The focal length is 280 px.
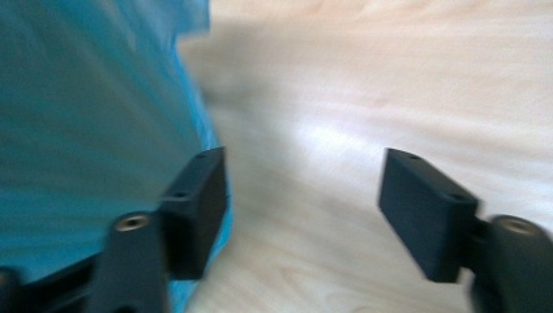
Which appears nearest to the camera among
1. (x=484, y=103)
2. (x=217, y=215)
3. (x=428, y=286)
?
(x=217, y=215)

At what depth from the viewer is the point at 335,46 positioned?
0.23 meters

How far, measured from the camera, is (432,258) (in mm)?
76

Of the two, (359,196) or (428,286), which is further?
(359,196)

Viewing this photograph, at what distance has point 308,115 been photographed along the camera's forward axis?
0.21 m

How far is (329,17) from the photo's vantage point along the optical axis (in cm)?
25.0

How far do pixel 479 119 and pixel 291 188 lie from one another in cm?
12.2

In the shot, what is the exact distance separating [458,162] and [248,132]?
147mm

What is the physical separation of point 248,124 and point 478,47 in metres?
0.17

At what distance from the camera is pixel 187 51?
1.037 feet

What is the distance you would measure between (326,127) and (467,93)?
0.09 meters

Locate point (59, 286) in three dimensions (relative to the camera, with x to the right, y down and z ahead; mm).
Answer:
(-47, 28, 61)

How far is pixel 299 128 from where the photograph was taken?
213mm

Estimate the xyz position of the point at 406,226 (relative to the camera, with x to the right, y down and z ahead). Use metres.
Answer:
(0.041, 0.021, 0.087)

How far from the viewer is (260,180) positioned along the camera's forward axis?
8.20 inches

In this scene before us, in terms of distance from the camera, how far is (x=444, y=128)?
172 mm

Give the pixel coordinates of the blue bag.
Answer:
(91, 123)

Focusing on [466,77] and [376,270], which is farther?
[466,77]
